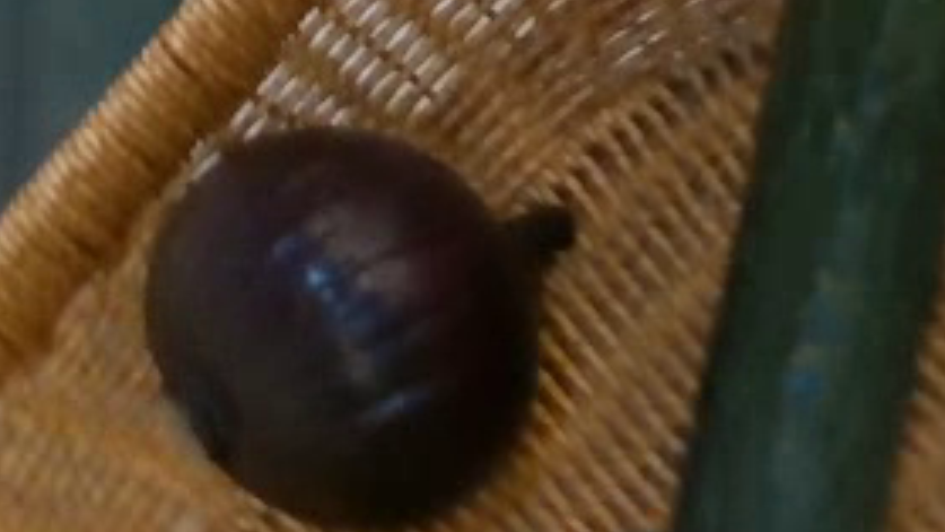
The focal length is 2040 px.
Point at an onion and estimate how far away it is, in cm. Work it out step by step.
Pixel: (343, 323)
Edge pixels: (147, 277), (534, 376)
Apparent size = √((534 − 147)² + (376 − 277)²) = 399 px
True size ≈ 7.5 cm
Depth = focal length × true size / apparent size = 2040 × 7.5 / 399 = 38.3 cm
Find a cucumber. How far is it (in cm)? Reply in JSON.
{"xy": [824, 310], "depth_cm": 36.3}
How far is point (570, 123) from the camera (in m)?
0.441
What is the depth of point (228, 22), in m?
0.400
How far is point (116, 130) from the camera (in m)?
0.400
